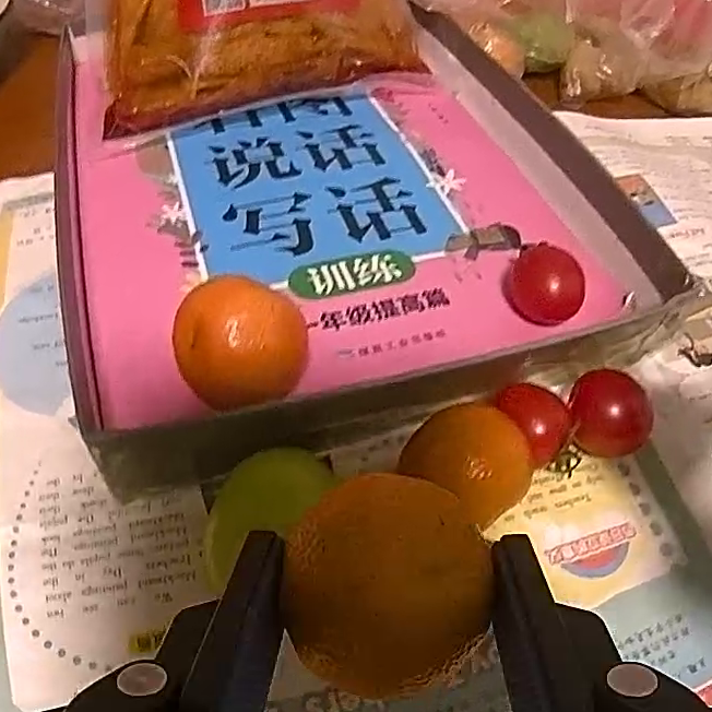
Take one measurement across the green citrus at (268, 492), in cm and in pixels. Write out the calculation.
Real size ≈ 4.0 cm
Opposite edges: (203, 548), (314, 454)
Size in pixels = √((314 − 203)² + (548 − 454)²) = 145 px
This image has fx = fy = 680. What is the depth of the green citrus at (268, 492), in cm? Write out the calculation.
Depth = focal length × real size / size in pixels = 680 × 4.0 / 145 = 18.8 cm
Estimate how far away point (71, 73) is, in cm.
32.4
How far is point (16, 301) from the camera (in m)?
0.245
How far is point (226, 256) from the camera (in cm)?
26.1
